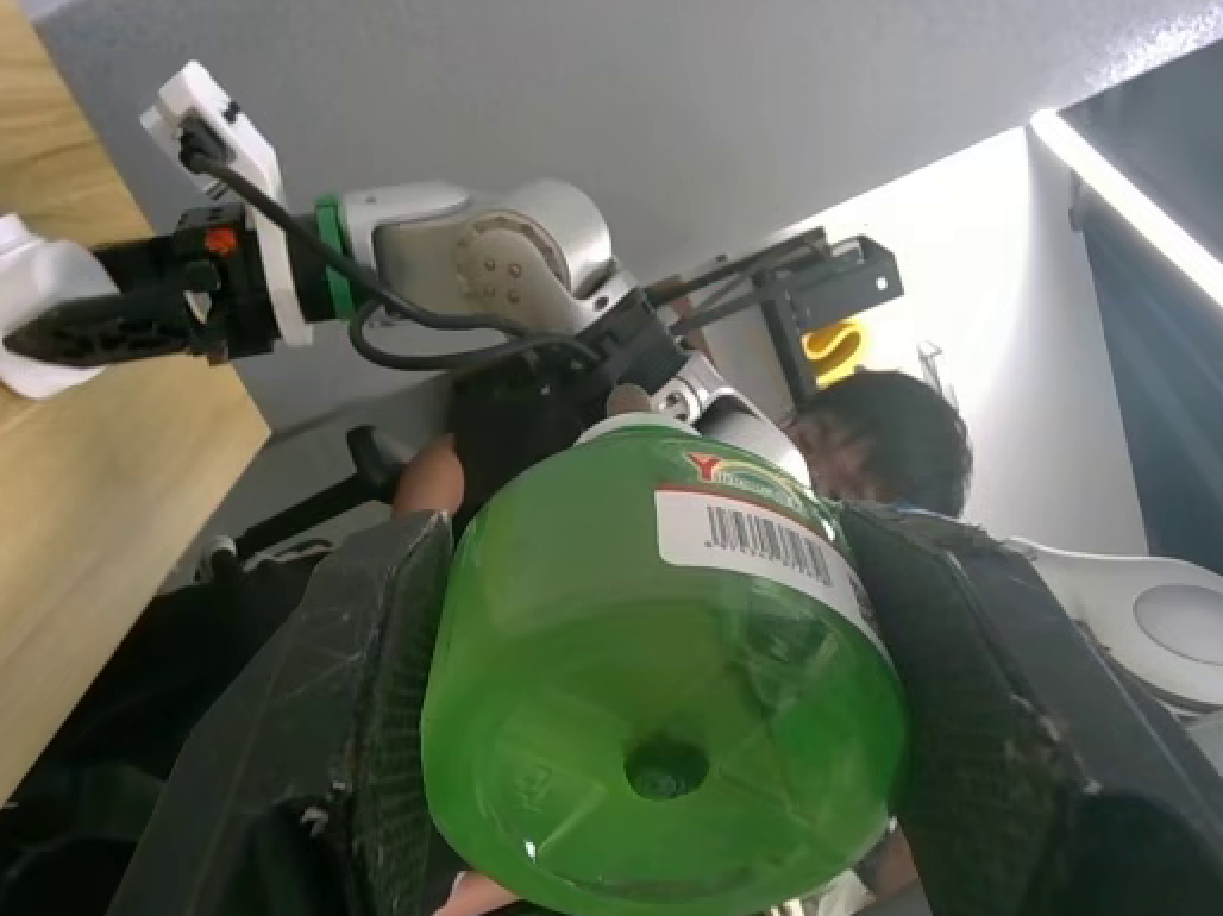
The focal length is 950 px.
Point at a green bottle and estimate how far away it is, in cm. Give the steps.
Position in the image: (655, 672)
Opposite edges: (440, 632), (904, 723)
Size in the image = sqrt((904 - 440)^2 + (723 - 632)^2) = 473 px
Physical size: about 3.9 cm
Depth = focal length * physical size / size in the image = 950 * 3.9 / 473 = 7.8 cm
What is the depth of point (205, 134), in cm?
36.0
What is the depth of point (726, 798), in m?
0.080
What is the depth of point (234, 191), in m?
0.363
